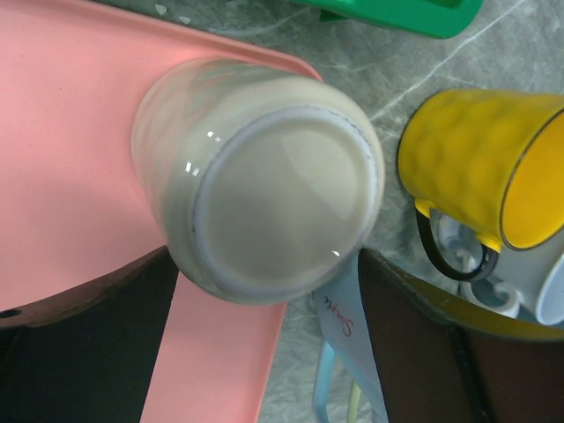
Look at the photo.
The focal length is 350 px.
[INFO] the spot at (x=81, y=68) distance from viewpoint: 0.145 m
[INFO] the spot at (x=554, y=233) depth estimate: 0.214 m
[INFO] range to the spot at (x=231, y=212): 0.102 m
[INFO] camera range to the spot at (x=195, y=168): 0.093 m
[INFO] d_depth(the spot at (x=355, y=374), the spot at (x=174, y=171)): 0.111 m
[INFO] depth reading for the spot at (x=452, y=32): 0.147 m
[INFO] the spot at (x=231, y=212) → the spot at (x=452, y=32) length: 0.126 m
